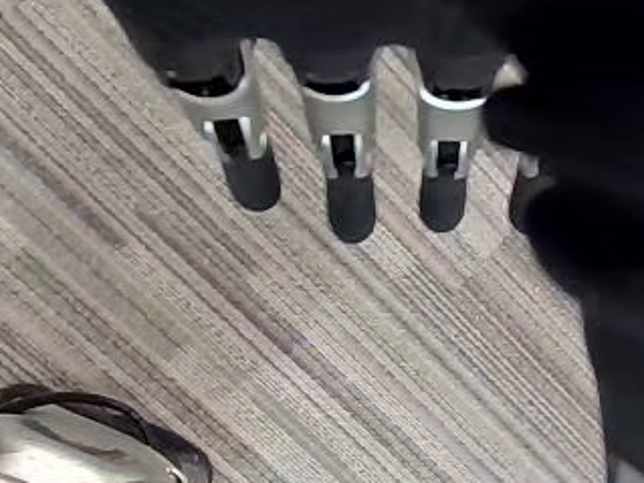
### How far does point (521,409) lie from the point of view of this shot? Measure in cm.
It's roughly 62 centimetres from the lens.

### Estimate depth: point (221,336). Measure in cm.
Approximately 59 centimetres.

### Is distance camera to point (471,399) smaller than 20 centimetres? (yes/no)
no

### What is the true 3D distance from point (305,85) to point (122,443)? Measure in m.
0.48 metres

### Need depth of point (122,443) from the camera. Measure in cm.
Depth: 55 centimetres.

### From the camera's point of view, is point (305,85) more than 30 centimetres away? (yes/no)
no

